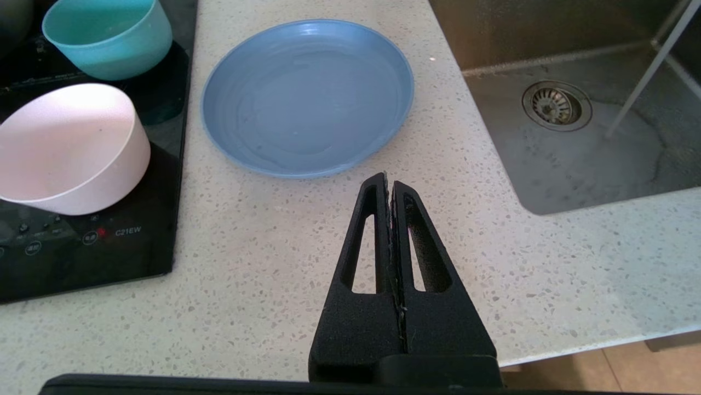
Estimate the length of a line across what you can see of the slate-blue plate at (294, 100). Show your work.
Real span ≈ 19.7 cm
Opposite edges: (201, 114), (413, 84)
Span in the image = √((413 − 201)² + (114 − 84)²) = 214 px
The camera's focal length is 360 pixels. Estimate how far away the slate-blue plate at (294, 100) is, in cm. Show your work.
Depth = focal length × real span ÷ span in the image = 360 × 19.7 ÷ 214 = 33.1 cm
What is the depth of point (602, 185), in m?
0.550
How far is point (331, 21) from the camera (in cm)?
37.9
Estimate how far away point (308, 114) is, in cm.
34.7
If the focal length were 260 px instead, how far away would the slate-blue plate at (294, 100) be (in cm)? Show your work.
Depth = focal length × real span ÷ span in the image = 260 × 19.7 ÷ 214 = 23.9 cm
